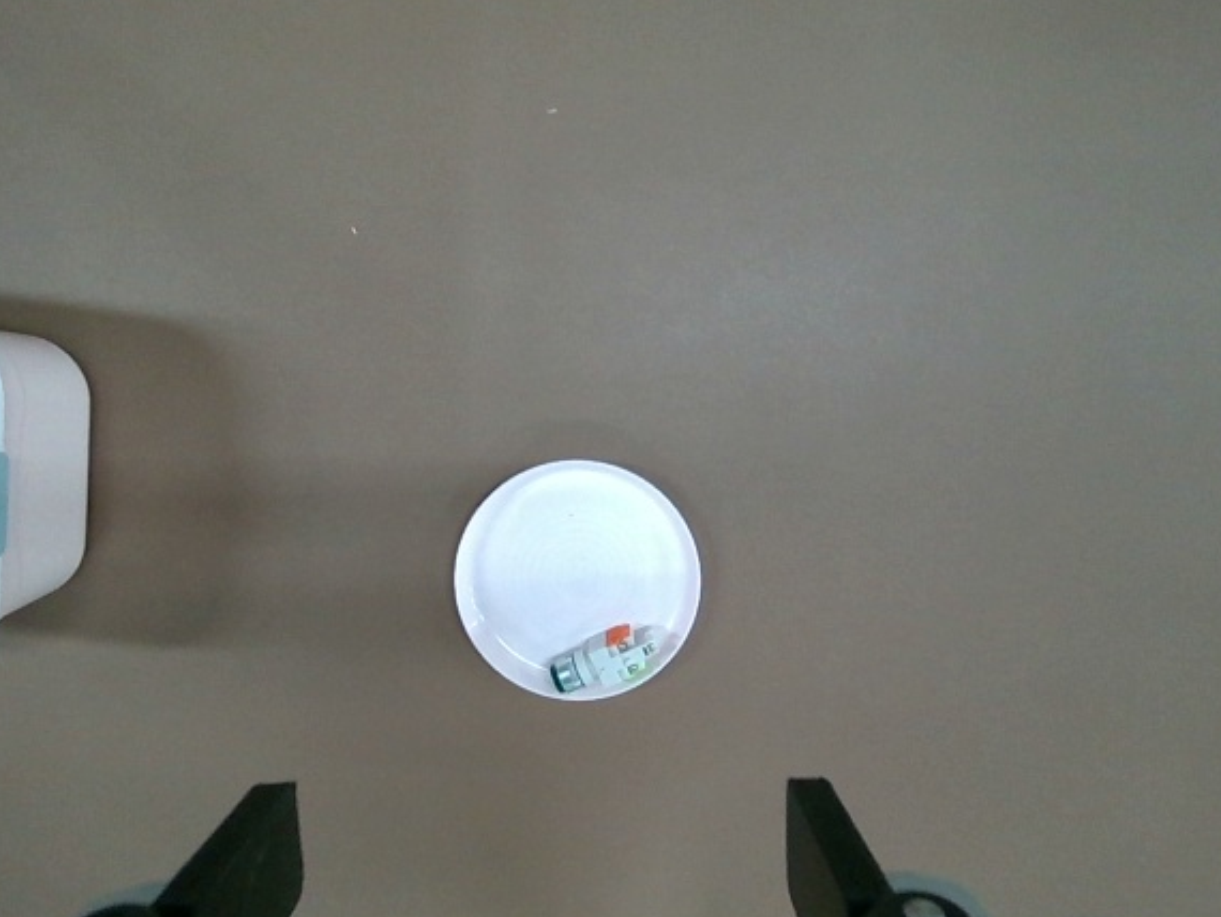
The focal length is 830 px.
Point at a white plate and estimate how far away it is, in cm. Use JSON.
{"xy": [577, 549], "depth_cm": 62.7}
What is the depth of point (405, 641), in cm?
64.6
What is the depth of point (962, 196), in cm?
59.2
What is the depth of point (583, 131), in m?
0.59
